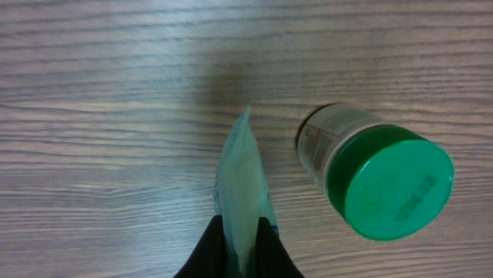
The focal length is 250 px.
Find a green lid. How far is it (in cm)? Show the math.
Location: (390, 176)
Endpoints: (348, 223), (429, 142)
Size in the image = √((429 − 348)² + (223 − 142)²) = 115 px
Real size ≈ 6.0 cm
Distance = focal length × real size ÷ size in the image = 250 × 6.0 ÷ 115 = 13.0 cm
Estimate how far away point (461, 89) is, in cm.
21.3
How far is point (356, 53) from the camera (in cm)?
19.2
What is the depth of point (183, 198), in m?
0.217
